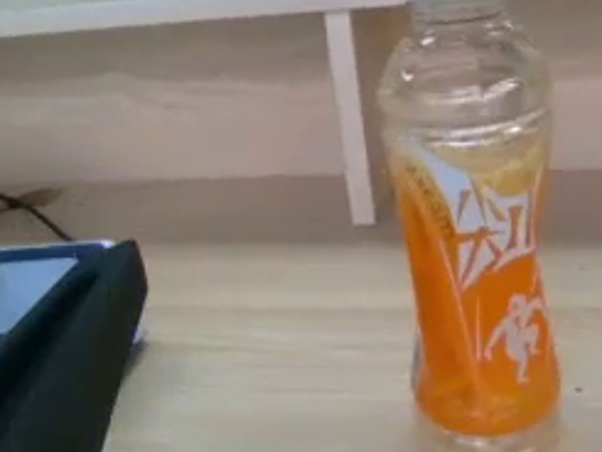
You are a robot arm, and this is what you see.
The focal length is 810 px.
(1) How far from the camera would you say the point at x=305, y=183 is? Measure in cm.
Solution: About 70.5 cm.
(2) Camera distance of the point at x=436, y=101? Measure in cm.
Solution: About 28.4 cm.
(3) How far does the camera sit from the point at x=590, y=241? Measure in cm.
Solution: About 51.9 cm.
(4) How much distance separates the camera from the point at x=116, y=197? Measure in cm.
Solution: About 75.9 cm.
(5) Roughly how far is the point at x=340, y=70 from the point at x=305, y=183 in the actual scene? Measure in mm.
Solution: About 152 mm.
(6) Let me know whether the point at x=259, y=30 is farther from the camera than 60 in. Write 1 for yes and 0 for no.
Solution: 0
